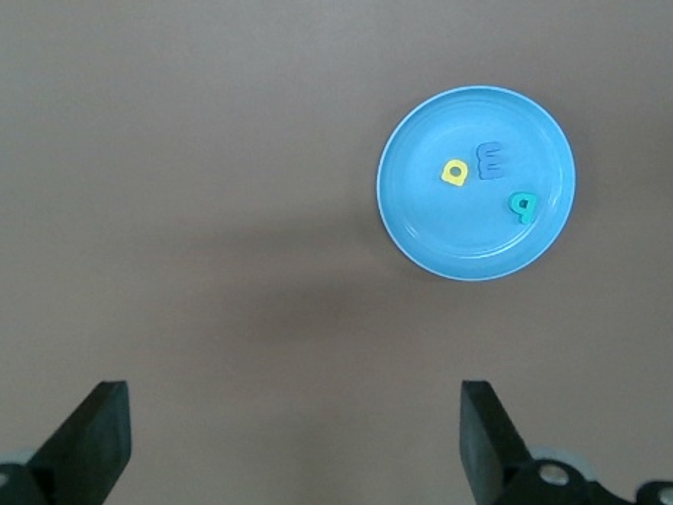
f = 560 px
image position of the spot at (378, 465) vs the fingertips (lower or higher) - lower
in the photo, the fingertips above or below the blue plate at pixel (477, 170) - below
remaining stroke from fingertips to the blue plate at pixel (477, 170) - 41.3 cm
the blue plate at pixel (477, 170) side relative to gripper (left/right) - right
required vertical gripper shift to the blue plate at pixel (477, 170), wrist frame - up: 3.6 cm
